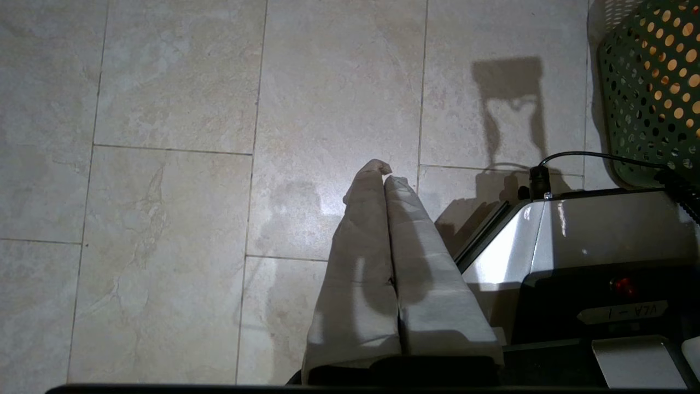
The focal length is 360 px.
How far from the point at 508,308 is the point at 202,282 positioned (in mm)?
587

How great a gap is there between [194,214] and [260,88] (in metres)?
0.297

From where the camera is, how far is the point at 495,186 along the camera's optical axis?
0.720 m

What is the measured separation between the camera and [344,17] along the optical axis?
0.723 m

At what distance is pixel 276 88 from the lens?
2.399ft

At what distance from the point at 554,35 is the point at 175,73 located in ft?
2.595

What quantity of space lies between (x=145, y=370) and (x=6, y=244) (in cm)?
40.6

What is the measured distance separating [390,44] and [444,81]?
0.134 m

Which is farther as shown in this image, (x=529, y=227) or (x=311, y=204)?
(x=311, y=204)

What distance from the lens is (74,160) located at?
745mm

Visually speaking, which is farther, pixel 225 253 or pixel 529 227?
pixel 225 253

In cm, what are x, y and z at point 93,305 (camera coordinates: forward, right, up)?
(74.1, -54.5, -21.7)

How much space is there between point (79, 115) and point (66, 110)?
29mm

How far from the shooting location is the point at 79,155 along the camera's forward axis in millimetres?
745

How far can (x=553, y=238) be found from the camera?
469 millimetres

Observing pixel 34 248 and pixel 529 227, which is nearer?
pixel 529 227

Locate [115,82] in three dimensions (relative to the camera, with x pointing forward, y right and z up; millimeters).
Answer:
(740, -499, 256)

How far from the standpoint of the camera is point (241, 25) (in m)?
0.729

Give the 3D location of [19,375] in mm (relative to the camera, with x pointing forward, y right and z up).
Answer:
(741, -701, -365)

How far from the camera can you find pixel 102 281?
2.432 feet

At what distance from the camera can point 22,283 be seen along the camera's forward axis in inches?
29.37
